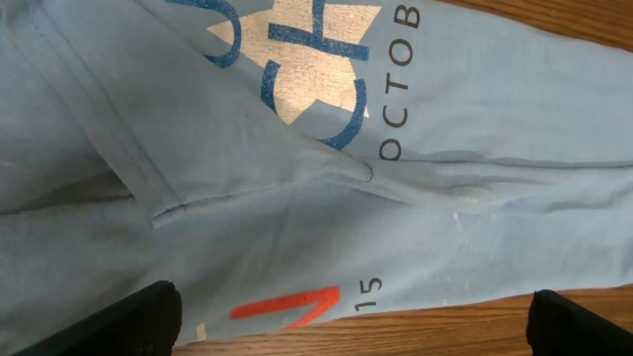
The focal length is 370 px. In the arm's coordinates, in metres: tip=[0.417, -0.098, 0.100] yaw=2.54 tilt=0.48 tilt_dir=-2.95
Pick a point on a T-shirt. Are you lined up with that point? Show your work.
T-shirt: pixel (382, 153)
Going straight down, the gripper lands at: (289, 215)
Error right in the picture ≈ 0.055 m
Error up in the picture ≈ 0.031 m
Picture right, in the arm's axes = (cos(yaw), sin(yaw)) = (cos(2.54), sin(2.54)) = (-0.824, 0.566)
Picture up, in the arm's axes = (-sin(yaw), cos(yaw)) = (-0.566, -0.824)
Move = error right * picture right + error up * picture up = 0.055 * (-0.824, 0.566) + 0.031 * (-0.566, -0.824) = (-0.063, 0.006) m
Target = tip + move = (0.417, -0.098) + (-0.063, 0.006) = (0.354, -0.092) m
Distance to move = sqrt((-0.063)^2 + 0.006^2) = 0.063 m
Lined up (within 0.02 m)? 0.063 >= 0.02, so no
